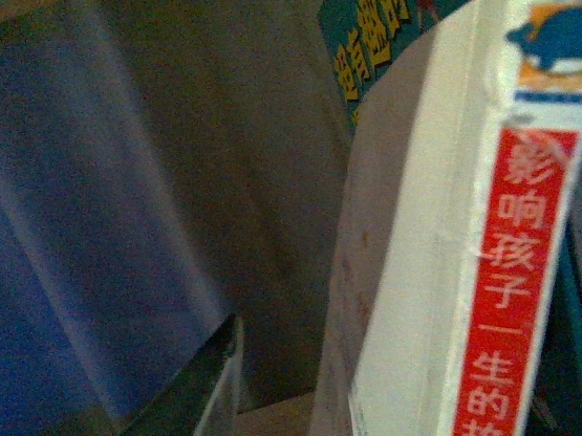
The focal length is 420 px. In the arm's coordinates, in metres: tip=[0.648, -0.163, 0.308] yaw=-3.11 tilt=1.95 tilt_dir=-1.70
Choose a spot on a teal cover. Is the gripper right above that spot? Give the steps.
Teal cover: pixel (374, 33)
Going straight down, the gripper lands at: (351, 427)
Error right in the image ≈ 0.059 m
Error up in the image ≈ 0.071 m
Image right, in the arm's axes = (cos(yaw), sin(yaw)) = (cos(-3.11), sin(-3.11)) = (-1.000, -0.032)
Image up, in the arm's axes = (-sin(yaw), cos(yaw)) = (0.032, -1.000)
Move = error right × image right + error up × image up = 0.059 × (-1.000, -0.032) + 0.071 × (0.032, -1.000) = (-0.057, -0.073) m
Goal = tip + move = (0.648, -0.163) + (-0.057, -0.073) = (0.591, -0.236) m
Length of the move = √((-0.057)² + (-0.073)²) = 0.093 m
Lined up (within 0.02 m)? 0.093 ≥ 0.02, so no
